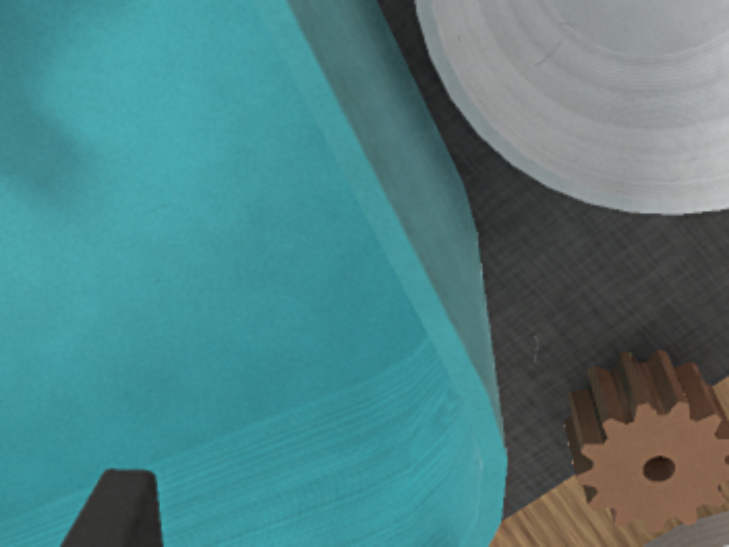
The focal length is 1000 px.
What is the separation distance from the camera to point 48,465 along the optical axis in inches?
11.09

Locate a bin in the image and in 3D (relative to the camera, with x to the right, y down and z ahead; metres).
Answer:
[88,241], at (-0.068, -0.008, 0.249)

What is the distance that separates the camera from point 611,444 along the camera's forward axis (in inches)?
9.65

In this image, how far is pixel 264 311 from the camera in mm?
256

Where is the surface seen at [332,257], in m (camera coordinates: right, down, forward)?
(-0.008, -0.004, 0.248)

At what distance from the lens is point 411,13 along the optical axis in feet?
0.730

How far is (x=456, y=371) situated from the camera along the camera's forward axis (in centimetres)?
15.9

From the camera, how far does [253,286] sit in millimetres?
253

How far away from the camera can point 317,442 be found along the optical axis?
248 mm

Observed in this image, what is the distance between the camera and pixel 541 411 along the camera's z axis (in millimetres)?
270

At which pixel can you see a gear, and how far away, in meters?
(643, 427), 0.242 meters
